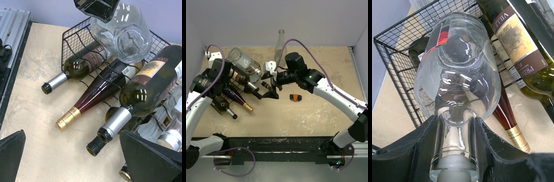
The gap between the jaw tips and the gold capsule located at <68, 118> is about 25.4 centimeters.
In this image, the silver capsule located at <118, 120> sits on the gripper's right.
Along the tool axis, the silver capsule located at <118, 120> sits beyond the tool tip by 9.9 centimeters.
